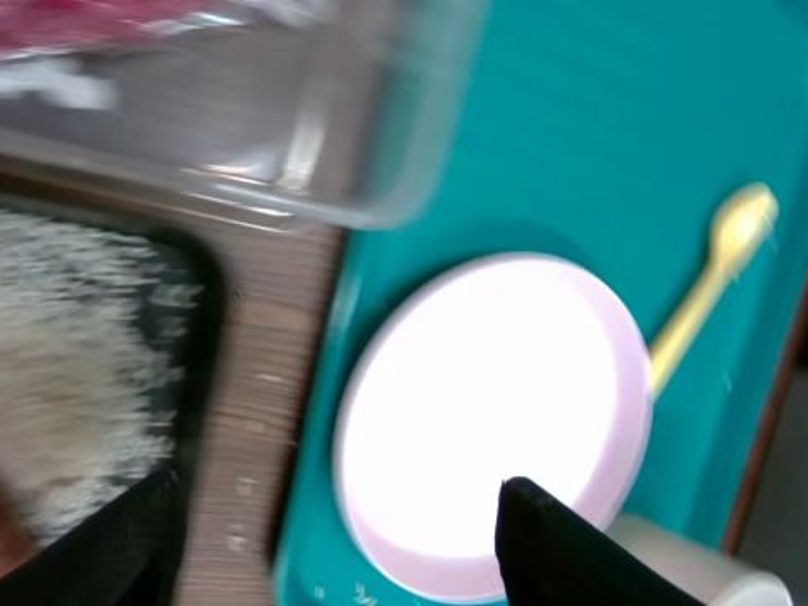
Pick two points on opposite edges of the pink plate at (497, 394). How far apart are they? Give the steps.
Real size ≈ 18.6 cm
Edges: (346, 521), (636, 324)
Apparent size = √((636 − 346)² + (521 − 324)²) = 351 px
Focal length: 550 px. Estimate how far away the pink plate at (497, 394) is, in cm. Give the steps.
Distance = focal length × real size / apparent size = 550 × 18.6 / 351 = 29.1 cm
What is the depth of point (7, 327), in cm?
21.4
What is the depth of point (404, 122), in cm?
25.0
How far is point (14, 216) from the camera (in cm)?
20.9
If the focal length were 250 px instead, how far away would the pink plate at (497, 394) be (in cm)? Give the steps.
Distance = focal length × real size / apparent size = 250 × 18.6 / 351 = 13.2 cm
